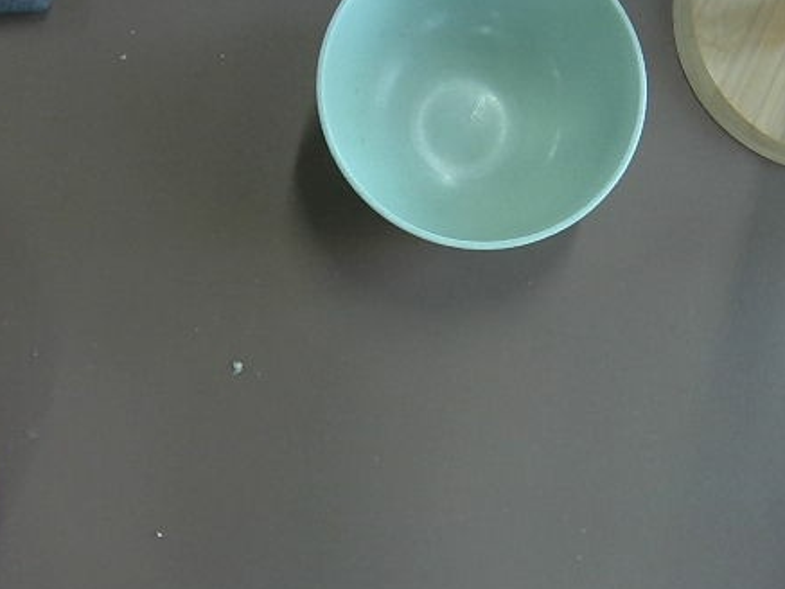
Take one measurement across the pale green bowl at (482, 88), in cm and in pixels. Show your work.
Actual size ~ 13.3 cm
Edge pixels: (318, 88), (645, 88)
Apparent size = 645 - 318 = 327 px
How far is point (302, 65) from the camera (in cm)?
39.6
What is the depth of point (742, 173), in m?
0.395
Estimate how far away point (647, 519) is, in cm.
38.0
